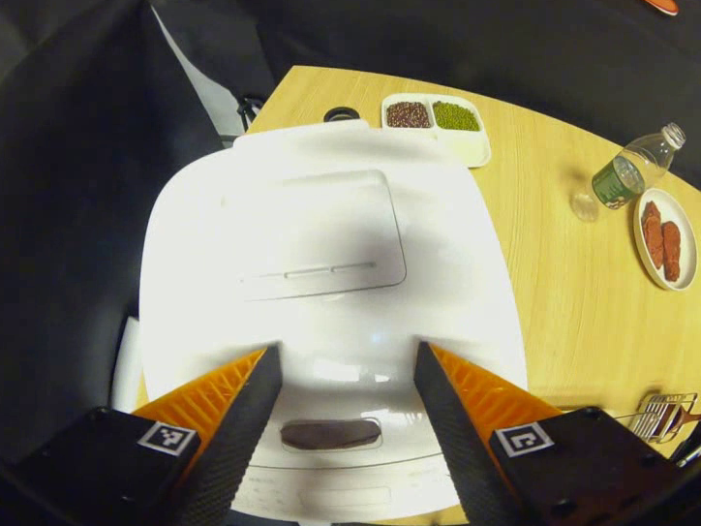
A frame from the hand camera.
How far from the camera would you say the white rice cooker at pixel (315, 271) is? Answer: The depth is 0.179 metres.
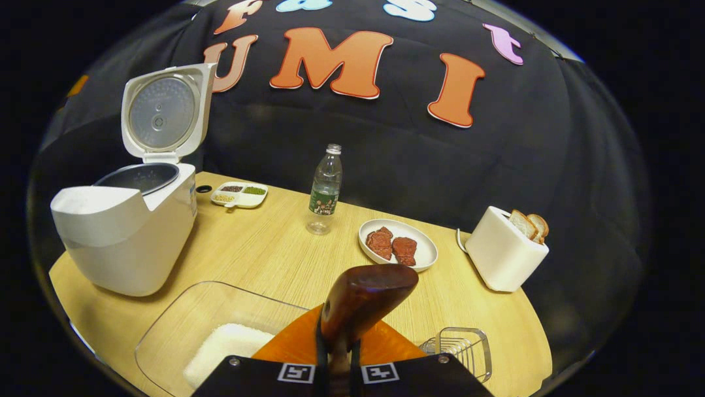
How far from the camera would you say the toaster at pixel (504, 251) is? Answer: The depth is 0.364 metres.
